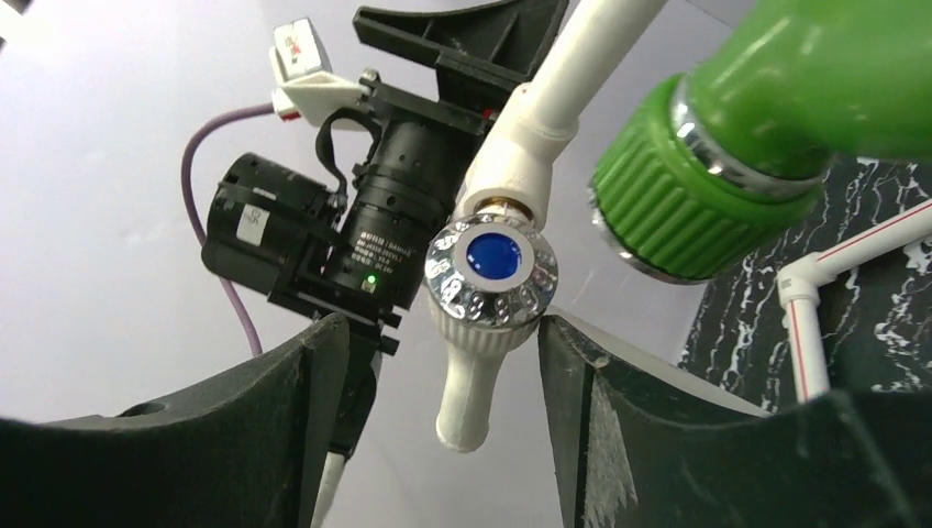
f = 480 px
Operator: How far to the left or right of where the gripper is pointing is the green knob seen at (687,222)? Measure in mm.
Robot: right by 48
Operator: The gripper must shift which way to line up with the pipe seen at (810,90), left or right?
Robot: right
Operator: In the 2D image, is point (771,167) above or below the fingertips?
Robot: above
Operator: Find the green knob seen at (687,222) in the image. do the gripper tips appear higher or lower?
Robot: lower
